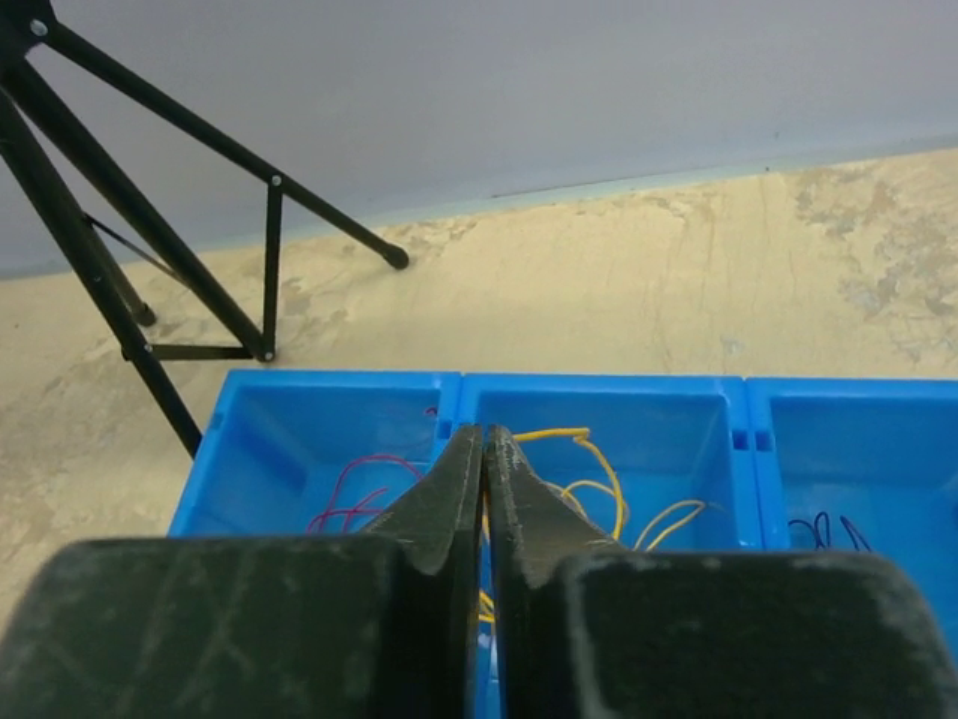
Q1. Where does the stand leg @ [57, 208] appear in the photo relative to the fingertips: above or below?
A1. above

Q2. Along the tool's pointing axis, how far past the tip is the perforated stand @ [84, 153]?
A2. 21.2 centimeters

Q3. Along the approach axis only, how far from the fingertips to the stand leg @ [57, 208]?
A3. 17.0 centimeters

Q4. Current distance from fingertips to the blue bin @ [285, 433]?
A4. 29.1 centimeters

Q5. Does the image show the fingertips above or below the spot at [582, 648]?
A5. above

